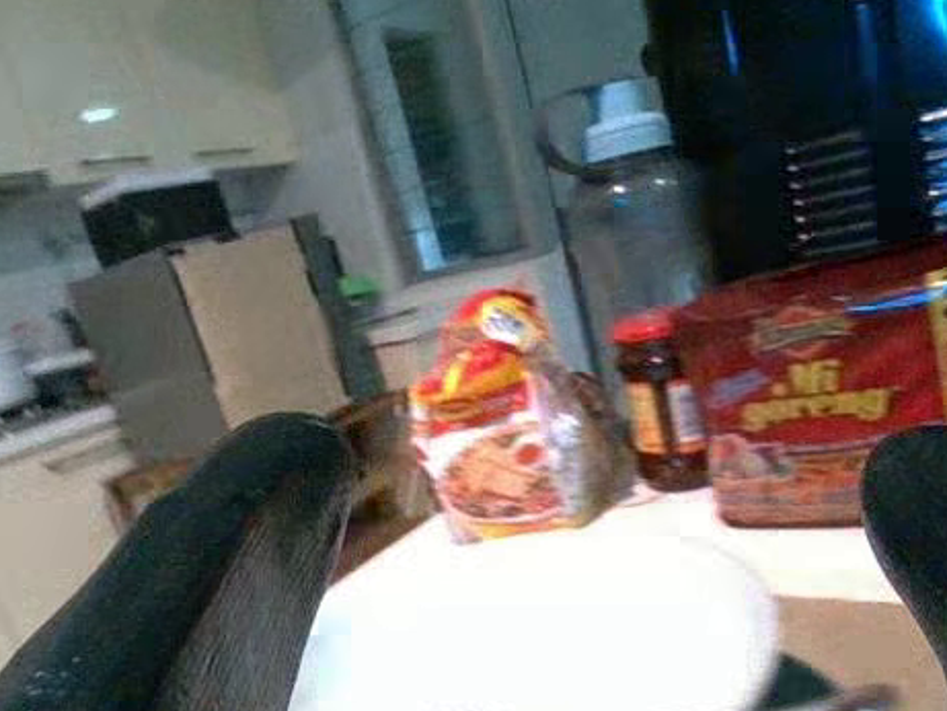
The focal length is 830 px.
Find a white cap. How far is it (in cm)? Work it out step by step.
Location: (623, 128)
Edge pixels: (613, 82), (629, 152)
Apparent size = sqrt((629 - 613)^2 + (152 - 82)^2) = 72 px
True size ≈ 4.8 cm
Distance from the camera = focal length * true size / apparent size = 830 * 4.8 / 72 = 55.3 cm
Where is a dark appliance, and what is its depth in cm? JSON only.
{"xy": [843, 56], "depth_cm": 52.9}
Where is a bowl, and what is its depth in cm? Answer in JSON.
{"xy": [559, 635], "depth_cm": 28.2}
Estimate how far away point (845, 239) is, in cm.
56.1
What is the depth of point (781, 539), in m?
0.407
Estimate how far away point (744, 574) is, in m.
0.232
